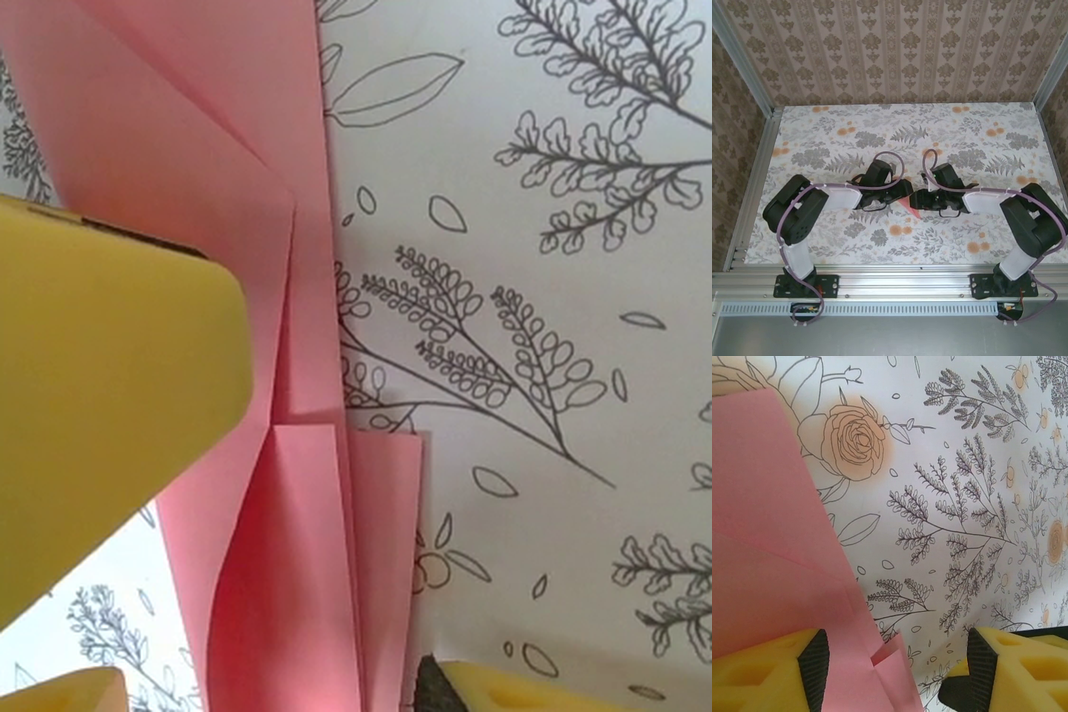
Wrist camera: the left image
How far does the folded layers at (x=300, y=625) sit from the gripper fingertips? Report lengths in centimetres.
Approximately 2.1 cm.
